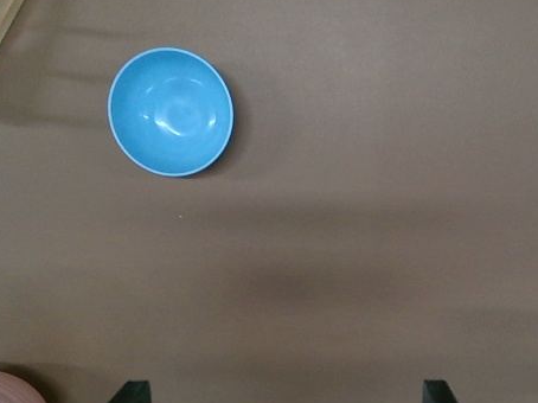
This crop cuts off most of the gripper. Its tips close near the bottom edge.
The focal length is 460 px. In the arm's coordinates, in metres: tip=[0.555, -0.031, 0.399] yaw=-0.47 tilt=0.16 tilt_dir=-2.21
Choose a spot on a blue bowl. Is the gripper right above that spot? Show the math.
Blue bowl: pixel (170, 103)
Going straight down, the gripper lands at: (318, 186)
Gap right in the picture: about -0.170 m
Gap up in the picture: about 0.101 m
Picture right, in the arm's axes = (cos(yaw), sin(yaw)) = (cos(-0.47), sin(-0.47)) = (0.892, -0.453)
Picture up, in the arm's axes = (-sin(yaw), cos(yaw)) = (0.453, 0.892)
Move = gap right * picture right + gap up * picture up = -0.170 * (0.892, -0.453) + 0.101 * (0.453, 0.892) = (-0.106, 0.167) m
Goal = tip + move = (0.555, -0.031) + (-0.106, 0.167) = (0.449, 0.136) m
Length of the move = sqrt((-0.106)^2 + 0.167^2) = 0.198 m
Lined up (within 0.02 m)? 0.198 >= 0.02, so no
